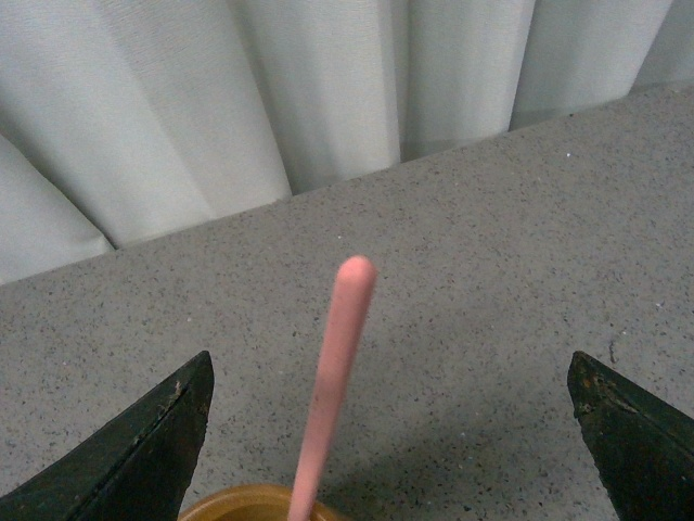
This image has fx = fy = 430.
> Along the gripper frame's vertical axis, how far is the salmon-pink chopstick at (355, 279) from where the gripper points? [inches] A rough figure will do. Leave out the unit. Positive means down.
-1
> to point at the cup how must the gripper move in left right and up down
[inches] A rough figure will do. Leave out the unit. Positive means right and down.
-2, 3
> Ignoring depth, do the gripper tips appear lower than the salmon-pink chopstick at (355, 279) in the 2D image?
yes
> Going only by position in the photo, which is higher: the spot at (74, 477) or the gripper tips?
the gripper tips
